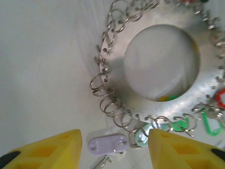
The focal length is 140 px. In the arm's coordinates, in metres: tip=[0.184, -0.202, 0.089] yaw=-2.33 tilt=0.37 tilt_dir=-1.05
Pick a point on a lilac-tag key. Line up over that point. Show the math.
Lilac-tag key: pixel (104, 144)
Spot straight below the gripper: (107, 108)
Error right in the image ≈ -0.005 m
Error up in the image ≈ -0.044 m
Image right, in the arm's axes = (cos(yaw), sin(yaw)) = (cos(-2.33), sin(-2.33)) = (-0.688, -0.725)
Image up, in the arm's axes = (-sin(yaw), cos(yaw)) = (0.725, -0.688)
Move = error right × image right + error up × image up = -0.005 × (-0.688, -0.725) + (-0.044) × (0.725, -0.688) = (-0.028, 0.034) m
Target = tip + move = (0.184, -0.202) + (-0.028, 0.034) = (0.156, -0.168) m
Distance to move = √((-0.028)² + 0.034²) = 0.044 m
Lined up before the move (within 0.02 m)? 0.044 ≥ 0.02, so no
